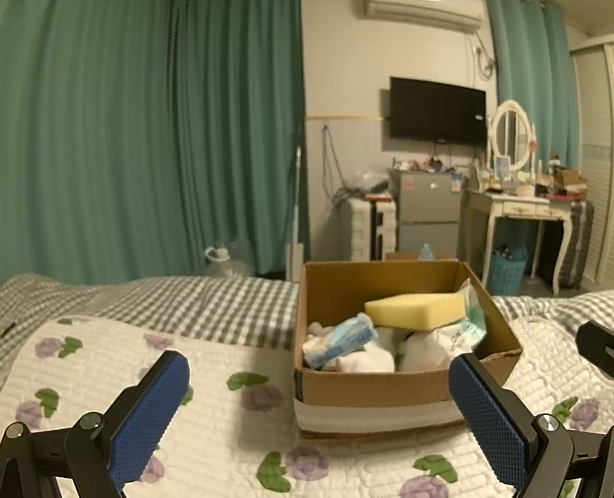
Query: please estimate depth for the point at (426,412)
Use cm. A rough figure will do.
Result: 25 centimetres.
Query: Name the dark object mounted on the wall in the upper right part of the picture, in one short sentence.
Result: It is a flat-screen television.
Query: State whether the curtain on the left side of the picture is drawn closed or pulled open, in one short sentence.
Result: The curtain on the left is drawn closed.
Query: Estimate how far from the lens the flowered white quilt at (228,437) is. Use cm. A rough figure will do.
Result: 27 centimetres.
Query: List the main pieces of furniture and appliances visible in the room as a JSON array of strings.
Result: ["bed", "television", "air conditioner", "fridge", "dressing table with mirror"]
